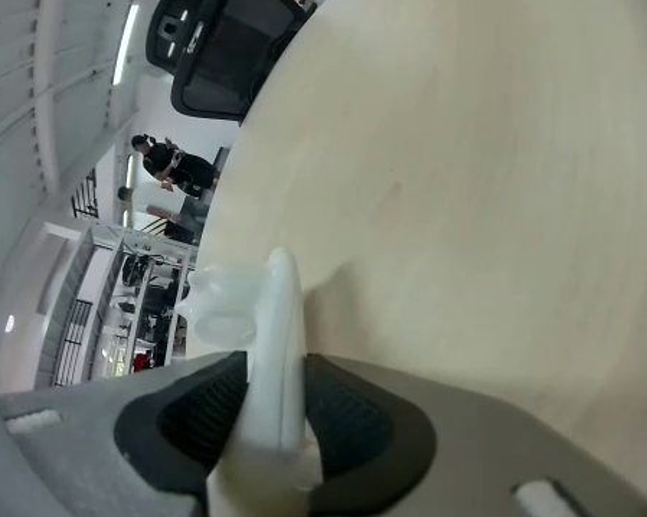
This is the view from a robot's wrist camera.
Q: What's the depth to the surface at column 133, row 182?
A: about 126.6in
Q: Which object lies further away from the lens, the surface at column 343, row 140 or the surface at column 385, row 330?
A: the surface at column 343, row 140
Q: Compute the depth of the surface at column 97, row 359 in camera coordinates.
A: about 45.5in
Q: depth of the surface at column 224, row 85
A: about 16.1in
